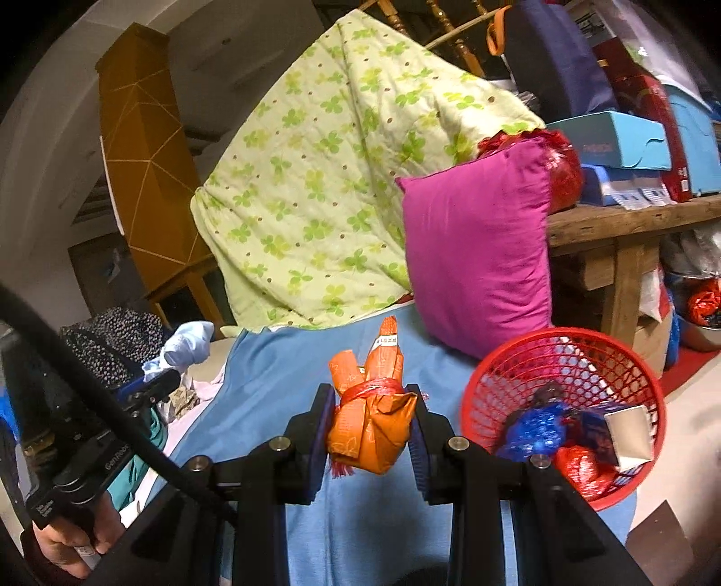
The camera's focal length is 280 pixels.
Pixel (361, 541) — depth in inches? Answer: ~10.8 inches
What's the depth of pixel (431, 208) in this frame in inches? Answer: ~17.7 inches
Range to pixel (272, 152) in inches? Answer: ~40.6 inches
